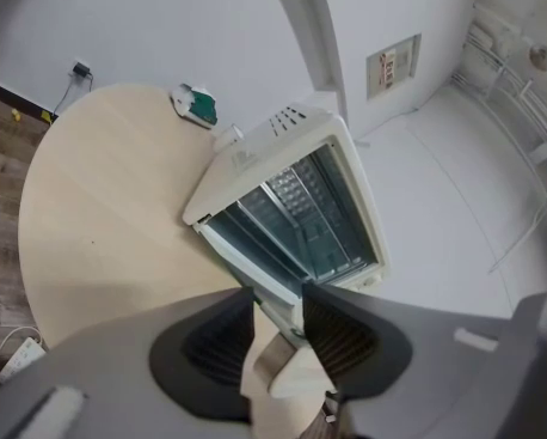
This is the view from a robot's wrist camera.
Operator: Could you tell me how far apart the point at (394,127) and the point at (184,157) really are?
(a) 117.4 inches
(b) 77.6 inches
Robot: b
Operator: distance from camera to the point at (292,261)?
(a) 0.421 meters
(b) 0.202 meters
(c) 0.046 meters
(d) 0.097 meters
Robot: a
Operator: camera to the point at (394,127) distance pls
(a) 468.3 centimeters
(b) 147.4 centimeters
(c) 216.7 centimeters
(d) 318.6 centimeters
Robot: b
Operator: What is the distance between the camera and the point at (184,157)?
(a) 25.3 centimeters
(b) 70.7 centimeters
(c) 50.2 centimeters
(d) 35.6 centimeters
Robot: d
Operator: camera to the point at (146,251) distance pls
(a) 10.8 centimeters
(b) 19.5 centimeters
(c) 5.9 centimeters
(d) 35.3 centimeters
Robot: b
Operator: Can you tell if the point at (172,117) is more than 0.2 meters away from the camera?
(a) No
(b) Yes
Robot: b
